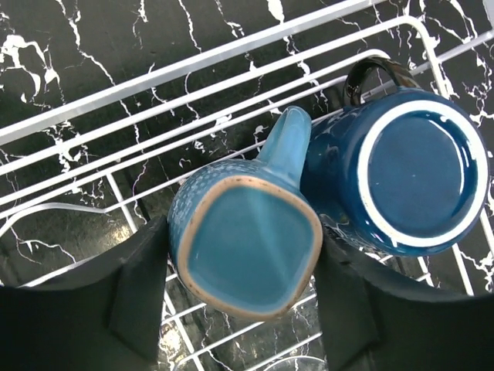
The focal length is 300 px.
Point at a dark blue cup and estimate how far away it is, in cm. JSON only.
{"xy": [395, 175], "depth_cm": 14.2}
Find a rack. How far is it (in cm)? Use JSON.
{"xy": [36, 195], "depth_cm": 21.5}
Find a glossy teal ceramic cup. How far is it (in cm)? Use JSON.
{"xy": [245, 231], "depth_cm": 11.1}
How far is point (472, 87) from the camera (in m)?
0.259
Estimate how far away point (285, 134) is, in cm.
14.4
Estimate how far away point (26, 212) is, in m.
0.213
